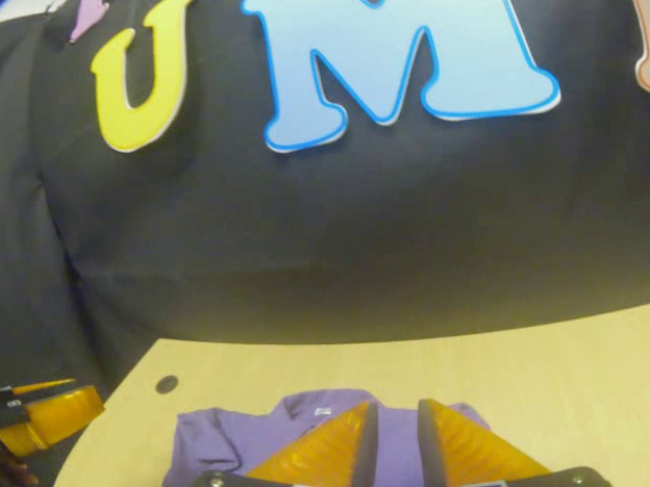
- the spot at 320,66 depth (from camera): 353 mm
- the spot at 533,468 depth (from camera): 64 mm
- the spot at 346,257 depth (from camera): 472 mm
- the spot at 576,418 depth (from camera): 260 mm
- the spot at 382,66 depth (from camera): 329 mm
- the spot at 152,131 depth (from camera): 482 mm
